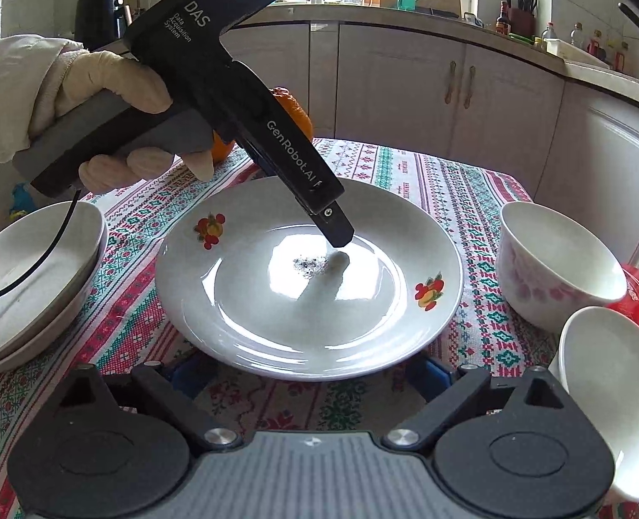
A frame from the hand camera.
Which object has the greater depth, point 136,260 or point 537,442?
Point 136,260.
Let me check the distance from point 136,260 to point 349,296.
0.161 metres.
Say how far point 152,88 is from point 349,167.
0.266 metres.
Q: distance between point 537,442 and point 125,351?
0.188 metres.
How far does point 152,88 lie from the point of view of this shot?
0.116 metres.
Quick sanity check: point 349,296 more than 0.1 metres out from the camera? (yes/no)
Yes.
